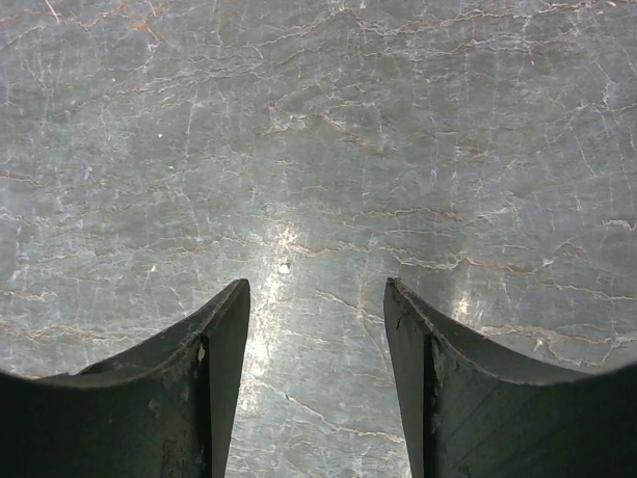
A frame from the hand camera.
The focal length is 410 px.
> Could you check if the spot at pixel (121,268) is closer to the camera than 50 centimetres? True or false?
True.
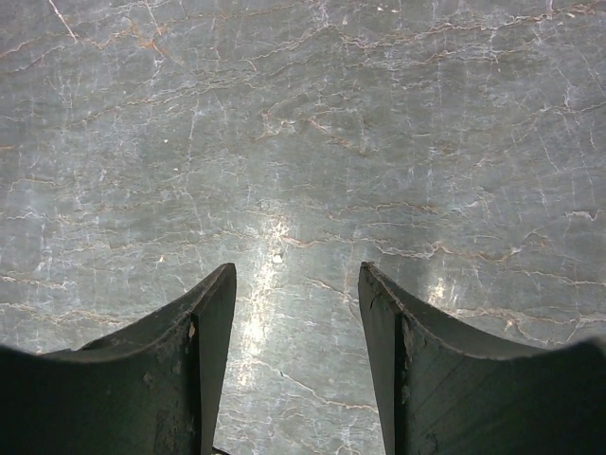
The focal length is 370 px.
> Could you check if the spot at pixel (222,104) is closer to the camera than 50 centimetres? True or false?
True.
